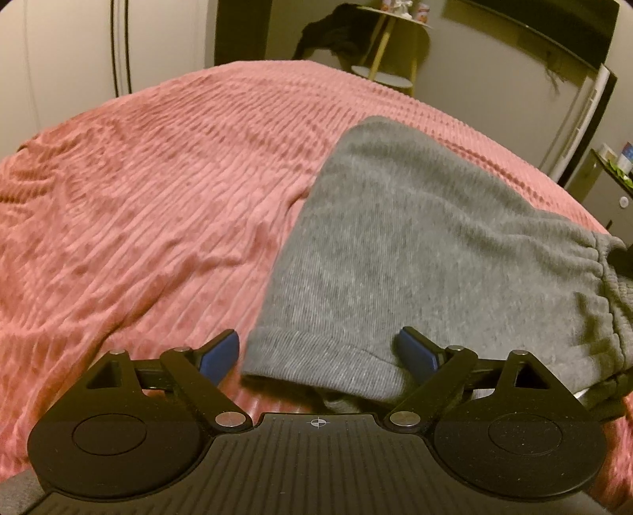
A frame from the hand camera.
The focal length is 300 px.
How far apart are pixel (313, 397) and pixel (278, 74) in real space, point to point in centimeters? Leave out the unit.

57.2

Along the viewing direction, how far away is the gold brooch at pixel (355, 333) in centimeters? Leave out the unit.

Not visible

